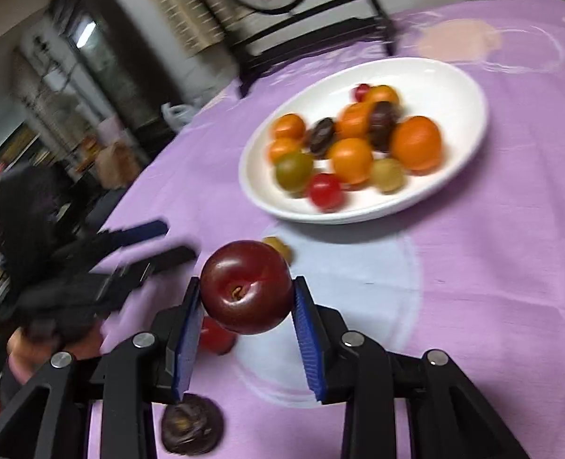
Question: 4 inches — is the point at <263, 395> closer than that to the camera? Yes or no?
Answer: no

Question: Please report the distance between the lens and the point at <112, 33>.
Answer: 43.4 inches

Question: Can you estimate how far the point at <425, 246> is from the point at <432, 136>?
Answer: 3.1 inches

Question: What depth would a depth sensor at the camera report for the point at <425, 246>?
Answer: 7.0 inches

Question: i need the depth for the point at <18, 173>
Answer: 4.8 inches

